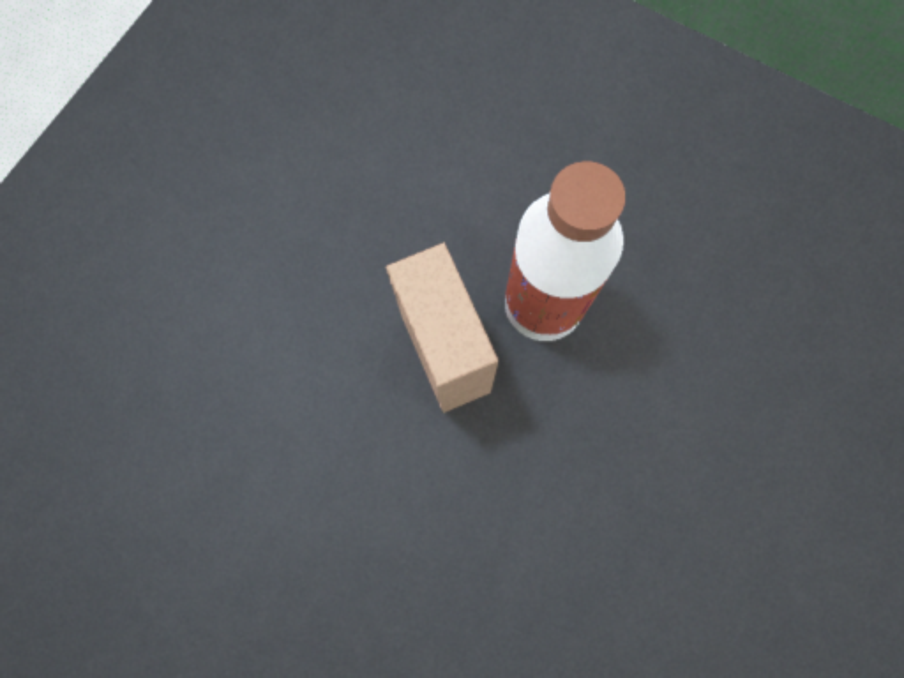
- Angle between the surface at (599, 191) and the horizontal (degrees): 0
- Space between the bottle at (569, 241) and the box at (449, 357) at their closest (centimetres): 3
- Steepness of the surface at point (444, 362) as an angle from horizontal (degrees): 0
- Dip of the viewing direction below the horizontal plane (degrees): 76
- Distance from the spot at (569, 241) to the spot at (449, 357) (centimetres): 8
